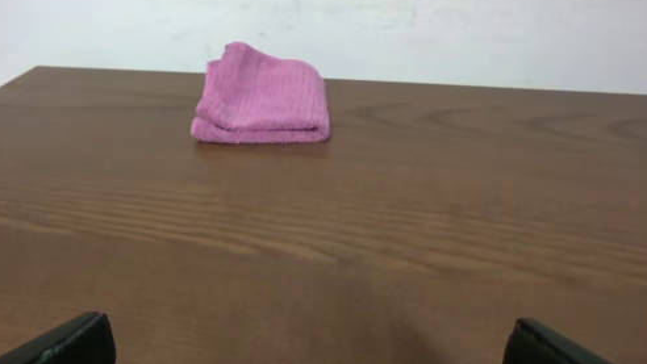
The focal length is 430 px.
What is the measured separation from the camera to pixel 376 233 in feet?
1.164

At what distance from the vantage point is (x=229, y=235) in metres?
0.351

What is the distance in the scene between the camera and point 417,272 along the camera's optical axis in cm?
32.0

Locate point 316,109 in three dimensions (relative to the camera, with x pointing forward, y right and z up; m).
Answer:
(0.468, -0.008, 0.079)

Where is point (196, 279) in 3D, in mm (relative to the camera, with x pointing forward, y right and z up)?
(312, -94, -72)

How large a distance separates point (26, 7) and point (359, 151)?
60.6 cm

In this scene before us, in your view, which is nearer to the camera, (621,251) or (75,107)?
(621,251)

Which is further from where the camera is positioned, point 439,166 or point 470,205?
point 439,166

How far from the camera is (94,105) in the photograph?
21.74 inches

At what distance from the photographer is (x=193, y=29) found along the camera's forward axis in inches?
25.60

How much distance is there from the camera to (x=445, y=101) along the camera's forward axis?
56.2 cm

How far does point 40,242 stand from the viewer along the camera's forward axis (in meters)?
0.342

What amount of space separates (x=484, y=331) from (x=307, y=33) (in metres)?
0.490

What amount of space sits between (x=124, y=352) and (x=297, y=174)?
223 millimetres

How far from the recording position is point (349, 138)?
0.481 metres

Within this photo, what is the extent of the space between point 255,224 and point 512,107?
37.2 centimetres

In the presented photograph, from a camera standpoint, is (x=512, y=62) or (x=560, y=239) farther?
(x=512, y=62)

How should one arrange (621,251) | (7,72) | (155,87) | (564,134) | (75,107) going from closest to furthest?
(621,251) < (564,134) < (75,107) < (155,87) < (7,72)

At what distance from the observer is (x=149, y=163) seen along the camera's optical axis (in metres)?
0.439

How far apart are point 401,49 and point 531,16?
0.173 meters

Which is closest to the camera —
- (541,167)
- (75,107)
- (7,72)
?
(541,167)

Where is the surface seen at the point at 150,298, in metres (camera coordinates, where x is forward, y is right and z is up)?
(0.297, -0.123, -0.083)

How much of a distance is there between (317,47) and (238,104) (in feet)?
0.690
